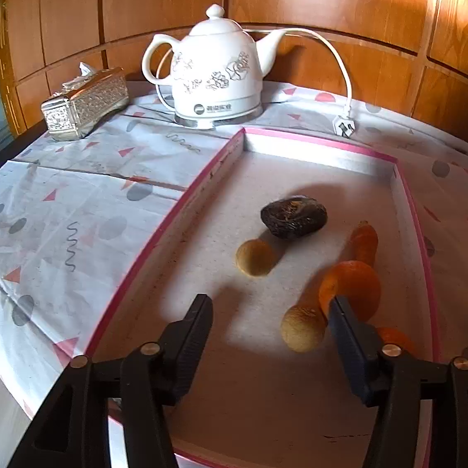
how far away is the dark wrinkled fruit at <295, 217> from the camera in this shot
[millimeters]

The dark wrinkled fruit at <295, 217> sits about 181 millimeters away.

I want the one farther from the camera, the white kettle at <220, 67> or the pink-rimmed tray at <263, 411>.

Farther: the white kettle

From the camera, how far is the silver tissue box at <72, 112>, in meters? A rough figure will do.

Its depth is about 0.32 meters.

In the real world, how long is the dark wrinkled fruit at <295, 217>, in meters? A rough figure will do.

0.05 meters.

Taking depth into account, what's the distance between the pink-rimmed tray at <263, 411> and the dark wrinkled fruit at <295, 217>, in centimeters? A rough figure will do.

13 centimeters

